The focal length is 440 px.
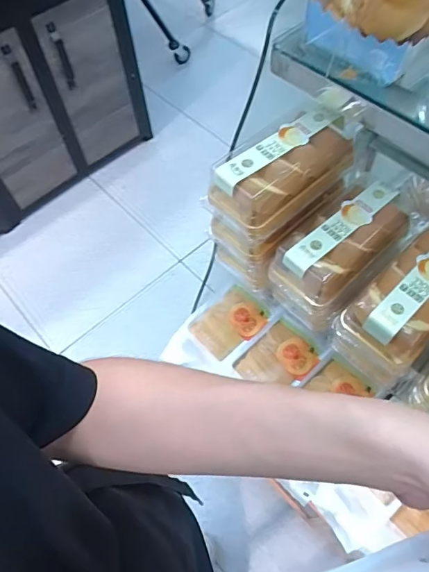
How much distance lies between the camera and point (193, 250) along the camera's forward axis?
1.892 meters

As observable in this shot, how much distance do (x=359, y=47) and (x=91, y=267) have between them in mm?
1525

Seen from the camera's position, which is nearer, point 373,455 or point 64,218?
point 373,455

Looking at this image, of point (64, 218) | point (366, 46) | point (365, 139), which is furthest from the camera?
point (64, 218)

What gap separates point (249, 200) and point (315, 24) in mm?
202

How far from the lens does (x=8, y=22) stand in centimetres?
130.9

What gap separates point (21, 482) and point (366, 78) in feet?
1.528

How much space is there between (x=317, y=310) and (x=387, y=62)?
30.3 centimetres

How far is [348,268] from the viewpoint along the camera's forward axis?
58.1 cm

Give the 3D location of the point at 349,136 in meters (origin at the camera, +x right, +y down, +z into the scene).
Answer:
(0.188, -0.208, 0.614)

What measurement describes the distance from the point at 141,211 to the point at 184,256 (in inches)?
13.07

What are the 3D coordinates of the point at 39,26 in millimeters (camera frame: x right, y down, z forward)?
(-563, -838, 1422)

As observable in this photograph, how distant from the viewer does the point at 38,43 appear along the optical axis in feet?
4.756

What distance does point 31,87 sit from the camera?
5.055 ft

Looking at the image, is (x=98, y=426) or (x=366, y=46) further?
(x=366, y=46)

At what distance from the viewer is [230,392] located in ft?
0.919

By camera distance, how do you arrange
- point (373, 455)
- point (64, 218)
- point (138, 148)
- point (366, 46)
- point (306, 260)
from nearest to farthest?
point (373, 455)
point (366, 46)
point (306, 260)
point (64, 218)
point (138, 148)

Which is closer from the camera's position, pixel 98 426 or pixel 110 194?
pixel 98 426

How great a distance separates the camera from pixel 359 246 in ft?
1.901

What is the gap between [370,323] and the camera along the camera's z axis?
52.1 centimetres

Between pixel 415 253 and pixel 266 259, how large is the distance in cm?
19.9

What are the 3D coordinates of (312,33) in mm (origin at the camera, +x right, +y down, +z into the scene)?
(110, -282, 492)

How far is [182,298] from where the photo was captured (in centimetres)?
178.1
